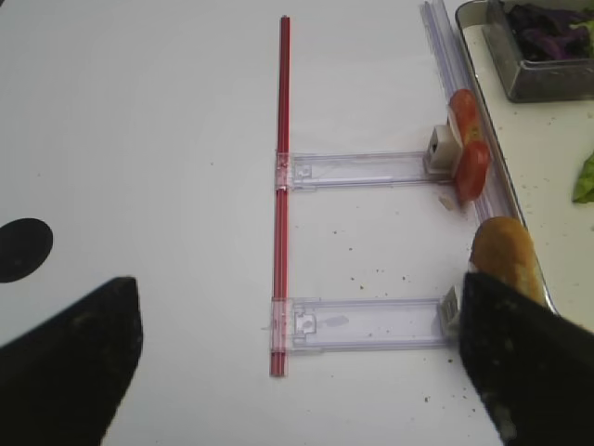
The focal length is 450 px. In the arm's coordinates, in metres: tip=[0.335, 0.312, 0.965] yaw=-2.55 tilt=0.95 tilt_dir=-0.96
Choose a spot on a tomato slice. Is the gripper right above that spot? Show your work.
Tomato slice: at (471, 174)
Going straight down, the gripper lands at: (305, 423)
Gap right in the image ~ 0.128 m
Gap up in the image ~ 0.162 m
Image right, in the arm's axes = (cos(yaw), sin(yaw)) = (cos(-2.55), sin(-2.55)) = (-0.830, -0.558)
Image up, in the arm's axes = (-sin(yaw), cos(yaw)) = (0.558, -0.830)
Move = gap right * image right + gap up * image up = 0.128 * (-0.830, -0.558) + 0.162 * (0.558, -0.830) = (-0.016, -0.206) m
New position = tip + move = (0.335, 0.312) + (-0.016, -0.206) = (0.319, 0.106) m
Distance to move = sqrt((-0.016)**2 + (-0.206)**2) = 0.207 m
Lined up (within 0.02 m)? 0.207 >= 0.02, so no
